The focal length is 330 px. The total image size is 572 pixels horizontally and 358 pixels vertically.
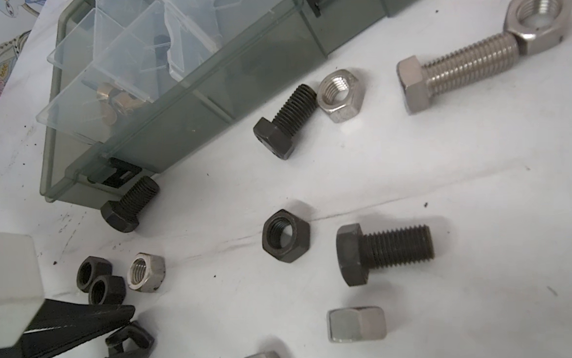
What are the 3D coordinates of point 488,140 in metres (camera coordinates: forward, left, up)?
(0.143, -0.092, 0.016)

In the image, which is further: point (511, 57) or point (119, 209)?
point (119, 209)

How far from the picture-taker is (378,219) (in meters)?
0.16

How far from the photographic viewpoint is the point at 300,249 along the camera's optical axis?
170 mm

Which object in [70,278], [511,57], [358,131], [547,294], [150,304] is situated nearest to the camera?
[547,294]

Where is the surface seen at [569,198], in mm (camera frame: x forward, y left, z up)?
(121, -111, -7)

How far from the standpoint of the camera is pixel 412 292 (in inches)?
5.49

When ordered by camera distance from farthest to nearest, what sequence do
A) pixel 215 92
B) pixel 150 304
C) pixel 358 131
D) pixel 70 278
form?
pixel 70 278
pixel 150 304
pixel 215 92
pixel 358 131

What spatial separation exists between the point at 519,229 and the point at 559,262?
0.02 m

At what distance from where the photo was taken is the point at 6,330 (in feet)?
0.38

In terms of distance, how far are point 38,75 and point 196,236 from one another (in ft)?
1.38

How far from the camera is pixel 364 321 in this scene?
0.13m

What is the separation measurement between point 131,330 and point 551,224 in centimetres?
23.8

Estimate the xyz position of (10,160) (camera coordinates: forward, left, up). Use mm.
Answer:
(449, 352, 20)

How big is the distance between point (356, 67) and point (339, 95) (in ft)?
0.06

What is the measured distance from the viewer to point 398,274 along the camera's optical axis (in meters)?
0.14

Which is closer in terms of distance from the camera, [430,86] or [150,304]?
[430,86]

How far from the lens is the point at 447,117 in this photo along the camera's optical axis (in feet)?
0.52

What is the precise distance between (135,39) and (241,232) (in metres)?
0.14

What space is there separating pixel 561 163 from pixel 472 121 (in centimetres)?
3.9

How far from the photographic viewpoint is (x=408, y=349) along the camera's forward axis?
133mm

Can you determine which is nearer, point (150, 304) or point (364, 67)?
point (364, 67)

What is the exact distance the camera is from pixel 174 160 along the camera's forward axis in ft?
0.82
